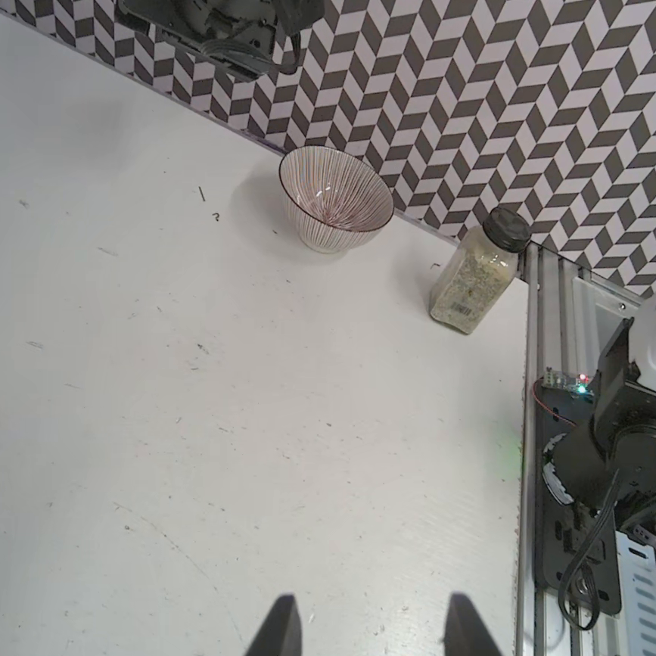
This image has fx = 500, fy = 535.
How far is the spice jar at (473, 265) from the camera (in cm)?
45.2
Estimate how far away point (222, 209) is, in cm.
50.0
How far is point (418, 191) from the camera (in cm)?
66.5
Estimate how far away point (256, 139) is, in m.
0.666
